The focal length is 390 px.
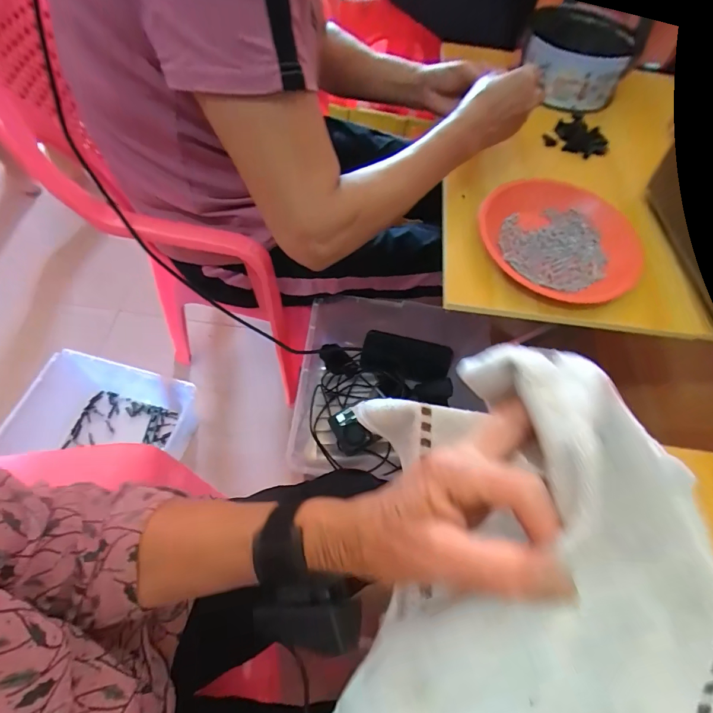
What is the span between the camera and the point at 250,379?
3.149 feet

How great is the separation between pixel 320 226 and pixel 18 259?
55.02 inches

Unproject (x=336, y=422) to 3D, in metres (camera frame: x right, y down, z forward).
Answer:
(-0.034, 0.111, 0.645)

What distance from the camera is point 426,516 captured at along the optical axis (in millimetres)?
199

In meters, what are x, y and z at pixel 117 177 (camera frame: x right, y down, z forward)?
(-0.301, -0.226, 0.486)

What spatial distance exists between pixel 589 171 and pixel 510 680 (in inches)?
25.88

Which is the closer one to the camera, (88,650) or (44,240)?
(88,650)

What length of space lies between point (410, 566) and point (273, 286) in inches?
18.93

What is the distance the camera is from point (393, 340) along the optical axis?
0.710 meters

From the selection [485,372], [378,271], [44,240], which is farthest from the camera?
[44,240]

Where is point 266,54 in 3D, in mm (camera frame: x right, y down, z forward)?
(-72, -242, 310)

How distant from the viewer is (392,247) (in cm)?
63.5

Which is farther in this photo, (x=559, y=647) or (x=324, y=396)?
(x=324, y=396)

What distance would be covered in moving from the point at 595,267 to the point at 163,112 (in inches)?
20.43

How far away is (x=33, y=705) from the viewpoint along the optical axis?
8.15 inches

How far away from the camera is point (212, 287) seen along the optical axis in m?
0.616

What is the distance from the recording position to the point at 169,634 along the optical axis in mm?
360

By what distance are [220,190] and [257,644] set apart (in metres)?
0.536

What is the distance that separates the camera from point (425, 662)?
0.234m

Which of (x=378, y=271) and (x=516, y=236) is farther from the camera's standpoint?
(x=378, y=271)

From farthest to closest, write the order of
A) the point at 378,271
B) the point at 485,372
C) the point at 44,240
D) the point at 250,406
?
the point at 44,240, the point at 250,406, the point at 378,271, the point at 485,372

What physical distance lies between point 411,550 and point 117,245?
1.346m

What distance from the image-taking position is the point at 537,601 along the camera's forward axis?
0.179 meters
